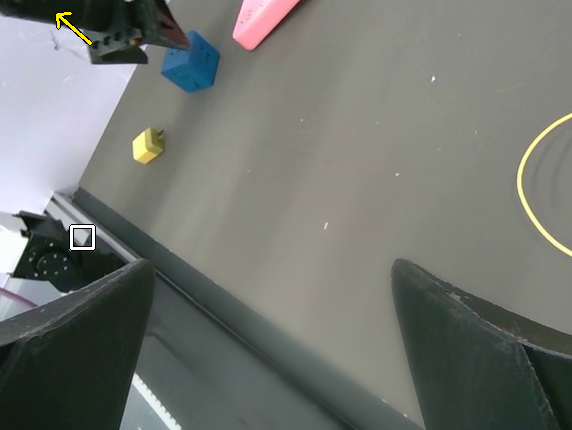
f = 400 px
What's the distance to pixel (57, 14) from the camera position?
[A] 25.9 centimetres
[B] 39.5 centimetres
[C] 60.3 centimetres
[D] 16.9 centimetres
B
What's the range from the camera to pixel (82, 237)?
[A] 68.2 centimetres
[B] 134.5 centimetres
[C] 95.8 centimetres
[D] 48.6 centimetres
A
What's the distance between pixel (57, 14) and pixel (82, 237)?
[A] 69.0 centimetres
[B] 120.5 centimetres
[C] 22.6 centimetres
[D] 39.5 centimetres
D
